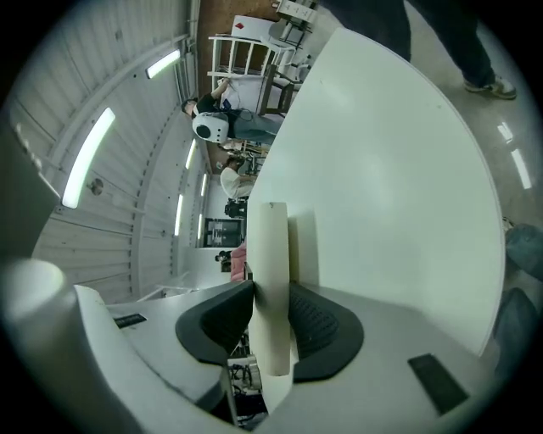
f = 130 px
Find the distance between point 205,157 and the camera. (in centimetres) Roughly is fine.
514 centimetres.
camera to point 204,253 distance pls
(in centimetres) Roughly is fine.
458 centimetres.
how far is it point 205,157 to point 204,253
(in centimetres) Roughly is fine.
424 centimetres.
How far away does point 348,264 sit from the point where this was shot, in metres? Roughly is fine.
0.07 metres.
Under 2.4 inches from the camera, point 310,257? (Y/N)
N.
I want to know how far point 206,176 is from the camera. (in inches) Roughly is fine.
214 inches.
